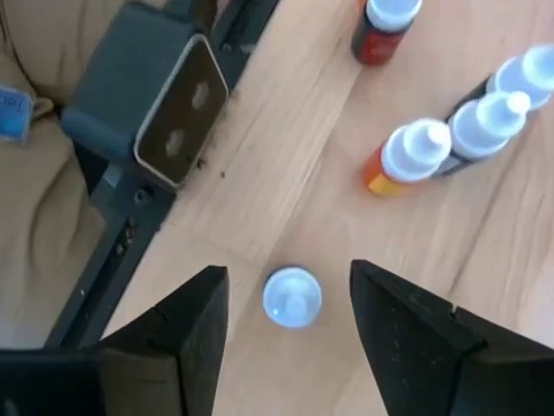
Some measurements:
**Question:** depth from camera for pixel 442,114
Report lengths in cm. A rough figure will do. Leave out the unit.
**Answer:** 15

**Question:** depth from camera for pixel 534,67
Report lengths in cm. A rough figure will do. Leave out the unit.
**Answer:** 11

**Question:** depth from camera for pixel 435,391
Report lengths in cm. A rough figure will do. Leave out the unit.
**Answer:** 7

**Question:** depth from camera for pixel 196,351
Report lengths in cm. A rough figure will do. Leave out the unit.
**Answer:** 7

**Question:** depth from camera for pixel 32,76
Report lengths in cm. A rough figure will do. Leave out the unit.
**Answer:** 43

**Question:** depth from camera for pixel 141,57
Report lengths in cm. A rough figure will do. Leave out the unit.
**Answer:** 10

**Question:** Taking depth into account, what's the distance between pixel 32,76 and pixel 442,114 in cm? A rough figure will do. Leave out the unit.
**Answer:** 47

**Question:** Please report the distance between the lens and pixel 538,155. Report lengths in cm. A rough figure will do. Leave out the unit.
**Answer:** 15

